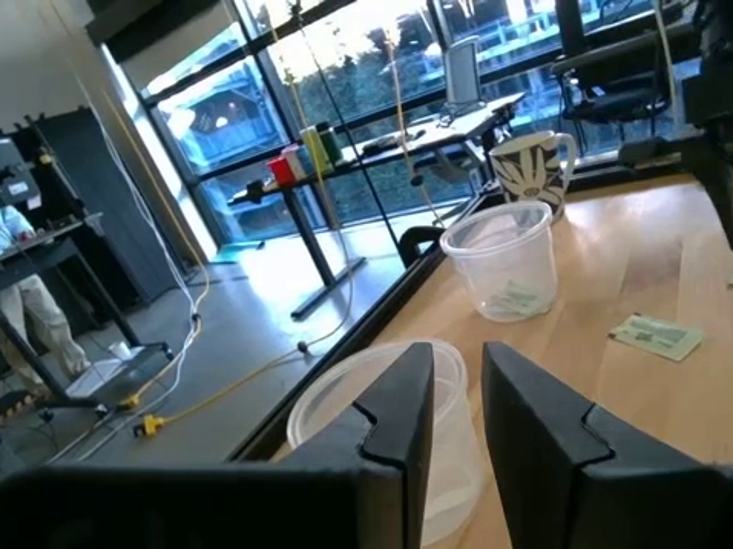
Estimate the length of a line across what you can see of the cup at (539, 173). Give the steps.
True size ≈ 10.3 cm
Endpoints: (492, 162), (569, 180)
Size in the image = √((569 − 492)² + (180 − 162)²) = 79 px
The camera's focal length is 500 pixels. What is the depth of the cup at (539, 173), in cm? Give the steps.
Depth = focal length × true size / size in the image = 500 × 10.3 / 79 = 65.2 cm
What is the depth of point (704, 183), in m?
0.39
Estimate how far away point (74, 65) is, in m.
4.22
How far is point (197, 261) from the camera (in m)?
4.80
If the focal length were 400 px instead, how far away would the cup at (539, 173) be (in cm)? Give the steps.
Depth = focal length × true size / size in the image = 400 × 10.3 / 79 = 52.2 cm
